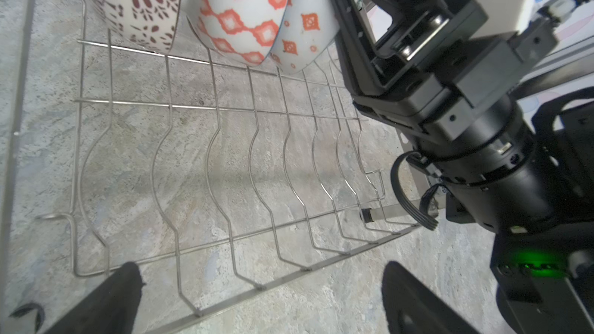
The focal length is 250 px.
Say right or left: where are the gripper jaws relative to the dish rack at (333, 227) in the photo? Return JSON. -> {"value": "left"}
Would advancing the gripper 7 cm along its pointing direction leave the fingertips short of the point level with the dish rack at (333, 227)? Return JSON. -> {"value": true}
